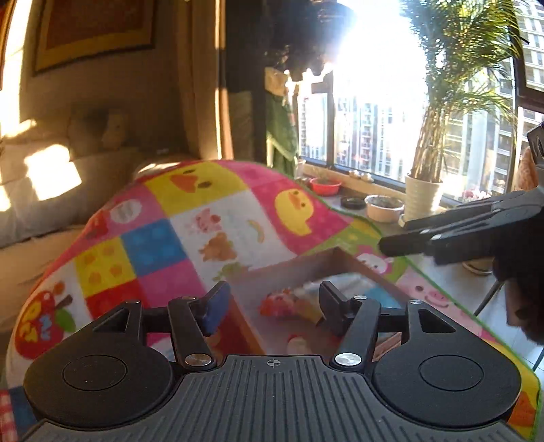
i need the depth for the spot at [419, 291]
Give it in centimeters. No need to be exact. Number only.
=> 41
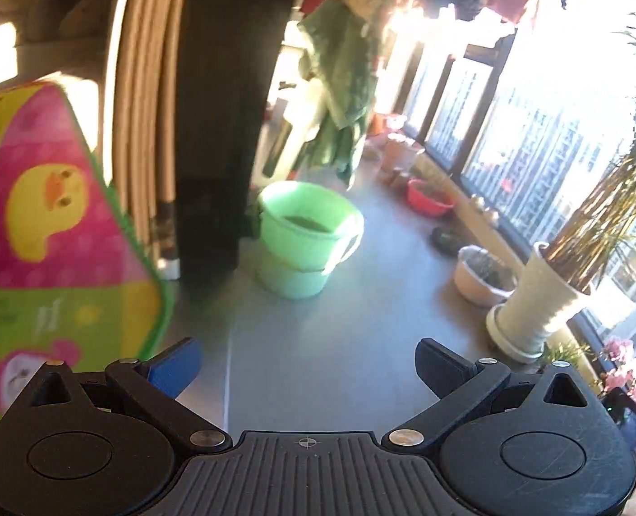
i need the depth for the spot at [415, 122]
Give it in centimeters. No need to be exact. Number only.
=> 288
